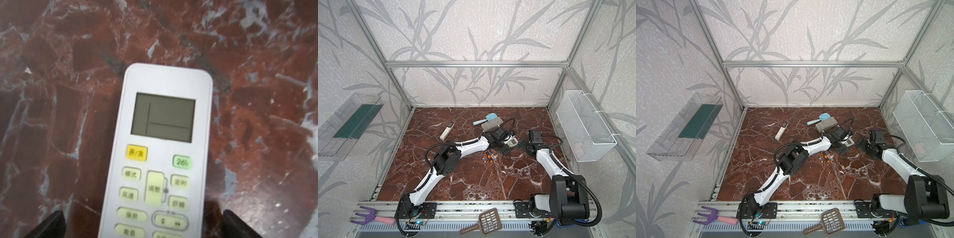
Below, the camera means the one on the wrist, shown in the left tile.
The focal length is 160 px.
how much further forward from the fingertips to the remote control seen at (x=162, y=161)
=> 1.4 cm.
Looking at the image, how far left or right of the fingertips is the remote control seen at (x=162, y=161)?
=> 1.2 cm to the right.
Estimate the vertical offset, in the gripper's own frame, from the end-effector axis to the remote control seen at (x=162, y=161).
(1) 3.1 cm up (2) 3.1 cm down
=> 1
